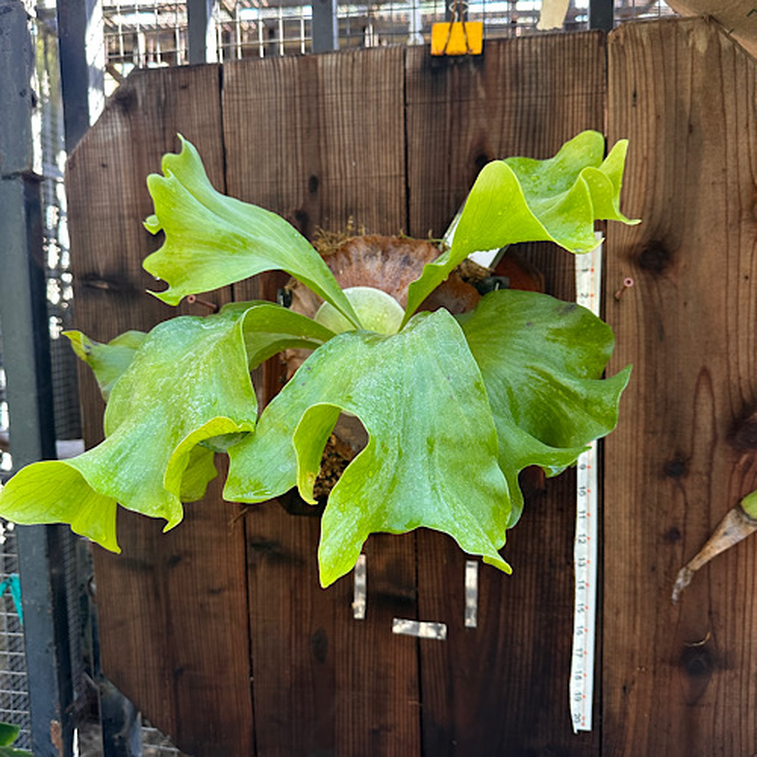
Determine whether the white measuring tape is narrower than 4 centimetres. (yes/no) Yes.
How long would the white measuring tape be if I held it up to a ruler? 52.0 centimetres.
